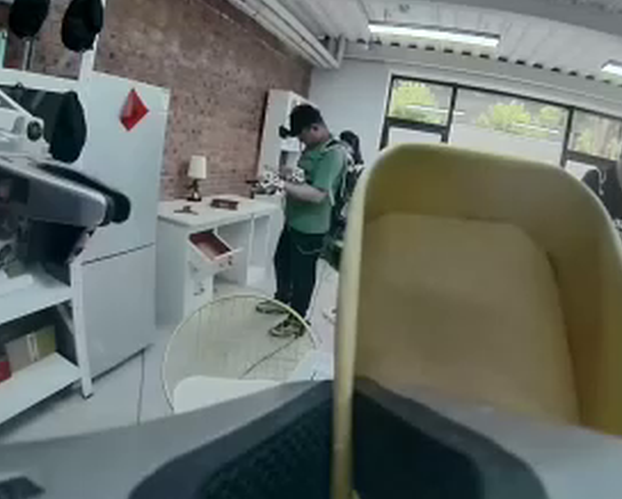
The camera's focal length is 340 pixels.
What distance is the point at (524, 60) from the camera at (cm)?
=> 341.5 centimetres
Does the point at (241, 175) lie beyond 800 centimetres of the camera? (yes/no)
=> no
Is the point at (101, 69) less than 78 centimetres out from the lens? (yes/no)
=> no
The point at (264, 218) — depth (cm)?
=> 326.8 centimetres
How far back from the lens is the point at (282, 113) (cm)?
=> 366.2 centimetres
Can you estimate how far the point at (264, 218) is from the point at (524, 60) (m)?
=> 3.690 metres
